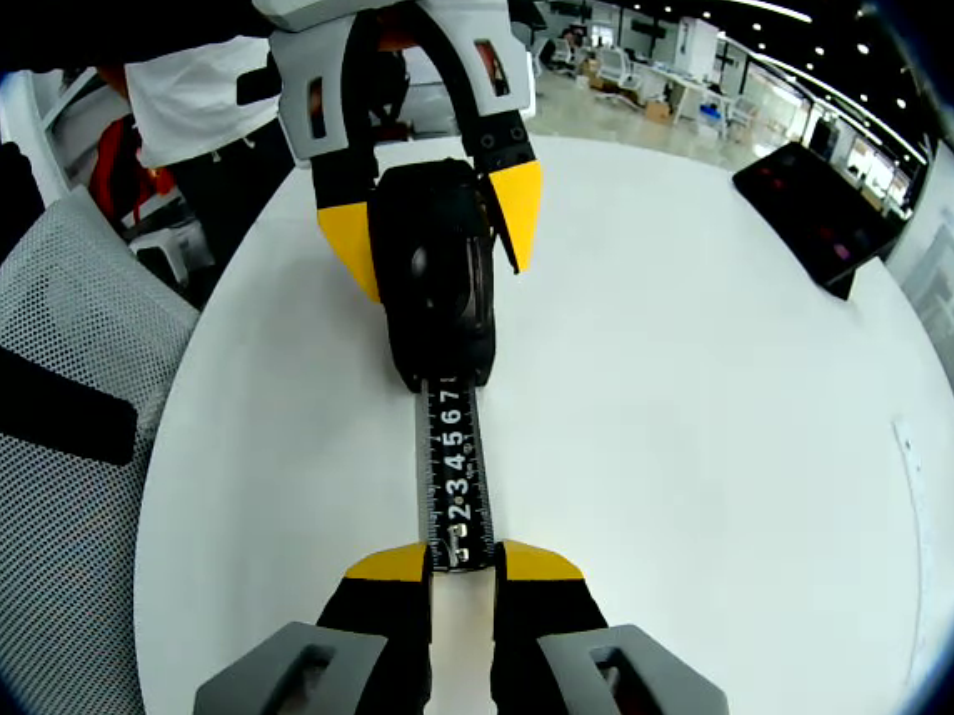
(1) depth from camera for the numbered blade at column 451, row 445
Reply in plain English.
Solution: Along the camera's viewing axis, the numbered blade at column 451, row 445 is 134 mm out.
